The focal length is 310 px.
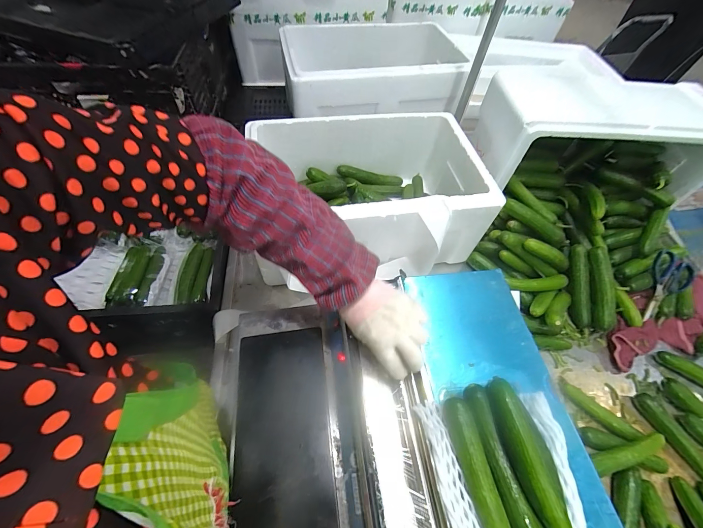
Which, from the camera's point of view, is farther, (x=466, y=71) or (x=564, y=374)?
(x=466, y=71)

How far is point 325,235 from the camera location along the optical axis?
35.6cm

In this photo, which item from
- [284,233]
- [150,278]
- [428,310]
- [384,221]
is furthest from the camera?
[150,278]

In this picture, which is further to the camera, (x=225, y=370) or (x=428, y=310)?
(x=225, y=370)

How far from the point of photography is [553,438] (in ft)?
1.124

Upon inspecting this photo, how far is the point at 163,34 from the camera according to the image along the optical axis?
0.668 meters

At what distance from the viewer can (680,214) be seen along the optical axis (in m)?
2.020

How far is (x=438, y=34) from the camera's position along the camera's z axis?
36.05 inches

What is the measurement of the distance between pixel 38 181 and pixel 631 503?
77.5 centimetres

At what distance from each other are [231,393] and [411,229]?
440 millimetres

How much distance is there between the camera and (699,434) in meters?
0.525

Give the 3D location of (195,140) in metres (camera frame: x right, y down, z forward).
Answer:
(-0.141, -0.112, 0.279)

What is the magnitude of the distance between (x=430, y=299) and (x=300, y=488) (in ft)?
0.974

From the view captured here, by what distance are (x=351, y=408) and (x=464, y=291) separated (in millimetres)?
242

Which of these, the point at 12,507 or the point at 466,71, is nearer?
the point at 12,507

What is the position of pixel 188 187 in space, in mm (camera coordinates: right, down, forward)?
(-146, -68, 274)

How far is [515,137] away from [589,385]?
0.485 meters

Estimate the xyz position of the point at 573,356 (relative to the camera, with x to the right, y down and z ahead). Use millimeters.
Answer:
(439, 183, 606)

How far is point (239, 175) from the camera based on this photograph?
289 millimetres

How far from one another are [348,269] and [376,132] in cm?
47.3

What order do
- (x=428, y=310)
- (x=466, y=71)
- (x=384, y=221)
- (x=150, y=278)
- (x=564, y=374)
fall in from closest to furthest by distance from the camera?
(x=428, y=310)
(x=384, y=221)
(x=564, y=374)
(x=150, y=278)
(x=466, y=71)

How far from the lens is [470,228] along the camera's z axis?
60.1cm

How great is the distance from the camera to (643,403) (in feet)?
1.782
